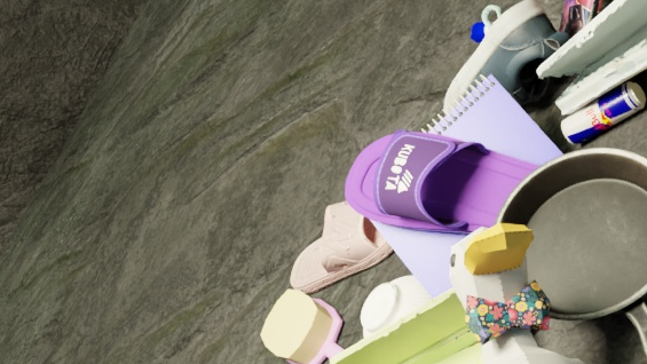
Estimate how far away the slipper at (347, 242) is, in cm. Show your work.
Edge pixels: (290, 285), (373, 224)
Actual span across the view: about 13.5 cm
Apparent span = sqrt((373 - 290)^2 + (285 - 224)^2) = 103 px
Focal length: about 1050 px
Distance from the camera = focal length * actual span / apparent span = 1050 * 13.5 / 103 = 137.6 cm
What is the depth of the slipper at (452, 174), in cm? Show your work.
Edge pixels: (349, 169), (508, 195)
Actual span across the view: about 16.9 cm
Apparent span = sqrt((508 - 349)^2 + (195 - 169)^2) = 161 px
Distance from the camera = focal length * actual span / apparent span = 1050 * 16.9 / 161 = 110.2 cm
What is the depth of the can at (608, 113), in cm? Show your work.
Edge pixels: (564, 136), (643, 91)
Actual span across the view: about 9.9 cm
Apparent span = sqrt((643 - 564)^2 + (136 - 91)^2) = 91 px
Distance from the camera = focal length * actual span / apparent span = 1050 * 9.9 / 91 = 114.2 cm
